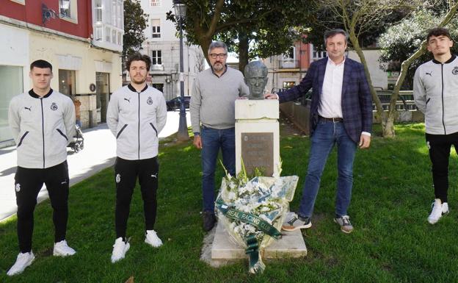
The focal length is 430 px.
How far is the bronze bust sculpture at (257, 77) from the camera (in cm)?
434.8
